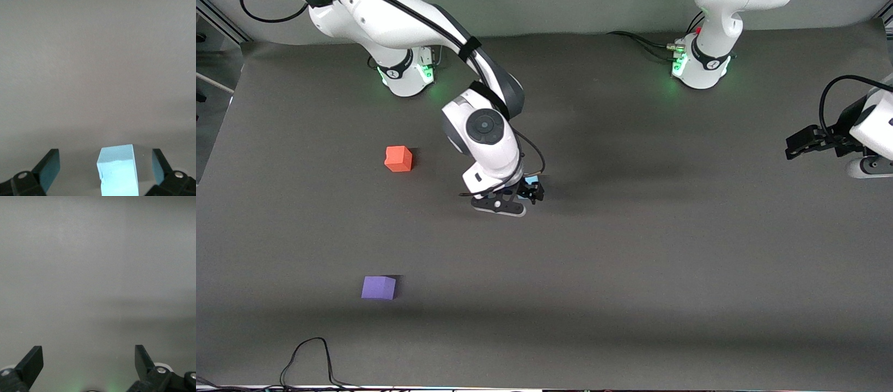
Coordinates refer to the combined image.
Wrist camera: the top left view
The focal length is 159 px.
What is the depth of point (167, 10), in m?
0.265
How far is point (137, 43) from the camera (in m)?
0.274
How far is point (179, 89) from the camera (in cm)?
28.0
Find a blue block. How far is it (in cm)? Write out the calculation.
Location: (118, 172)
Endpoints: (99, 174), (136, 169)
Size in pixels = √((136 - 99)² + (174 - 169)²) = 37 px
Actual size ≈ 5.8 cm
Depth = focal length · actual size / size in pixels = 159 · 5.8 / 37 = 24.9 cm
